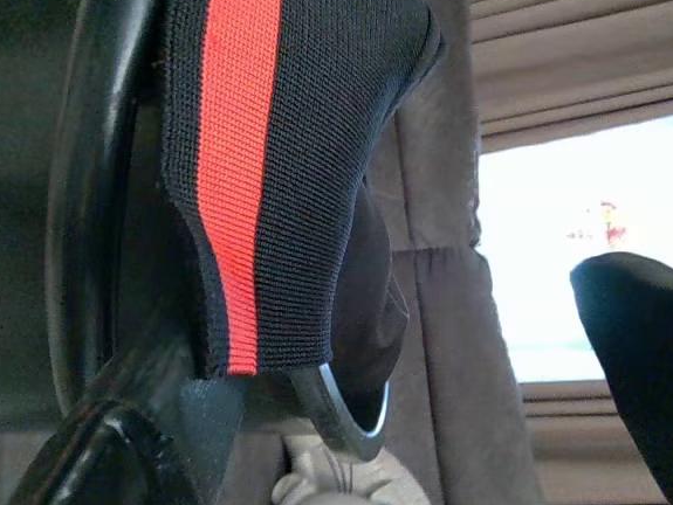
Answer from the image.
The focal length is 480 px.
1. how far between the spot at (385, 249) and the spot at (619, 83)
[A] 1206 mm [B] 687 mm
A
2. how far between the spot at (555, 82) and the spot at (558, 116)
[A] 157 mm [B] 87 mm
B
3. how far between the spot at (382, 123) and the spot at (671, 28)
[A] 303 mm [B] 1356 mm [C] 2868 mm [D] 641 mm
B
